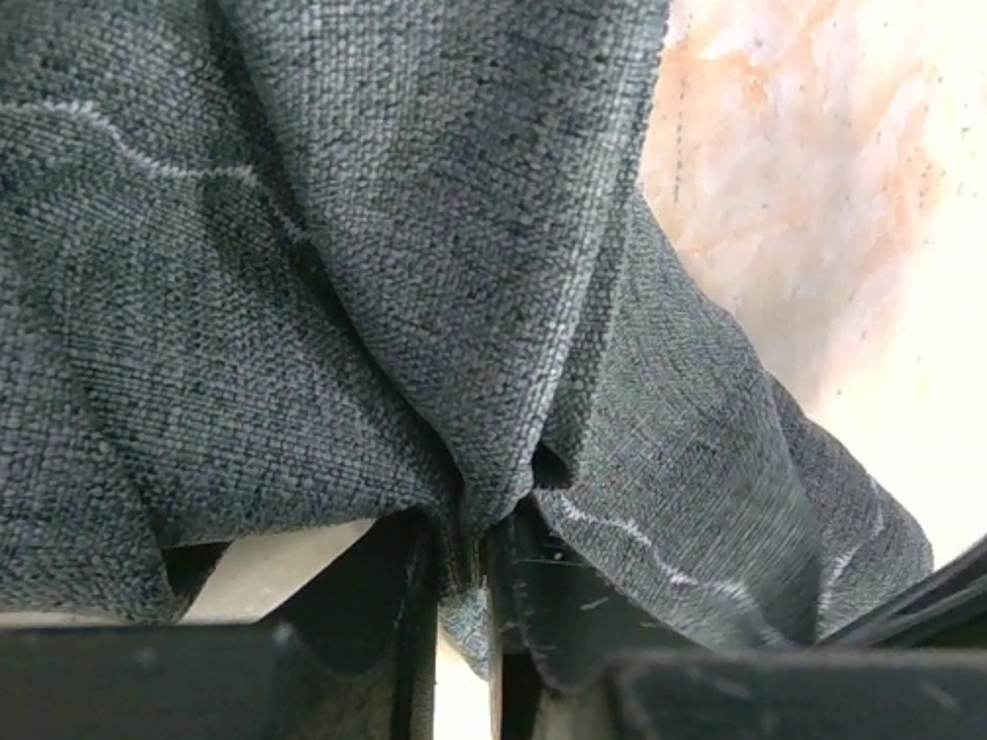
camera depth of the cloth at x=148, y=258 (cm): 11.0
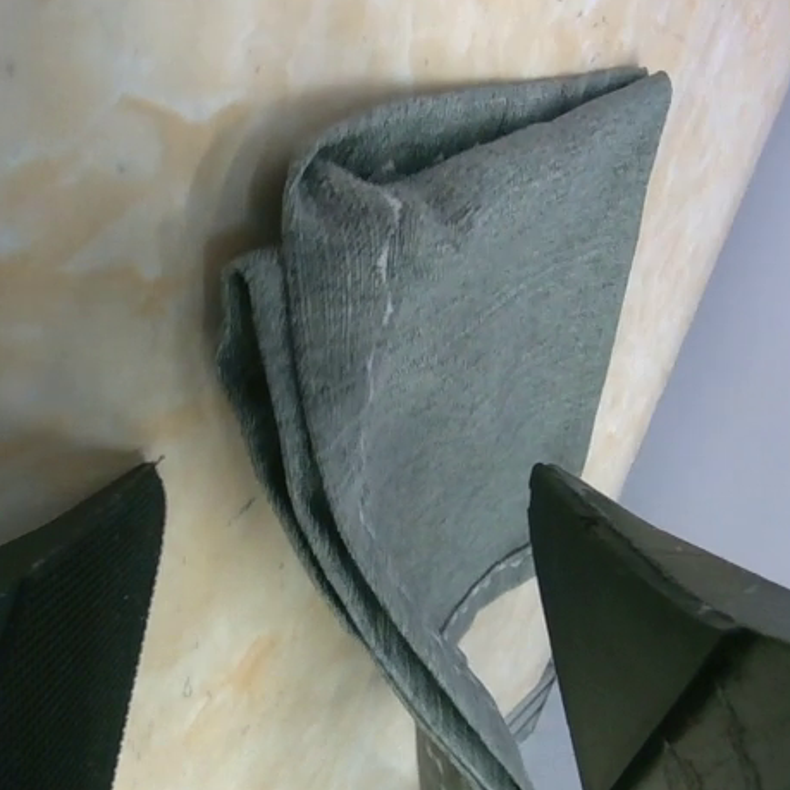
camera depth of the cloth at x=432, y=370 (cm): 21.6
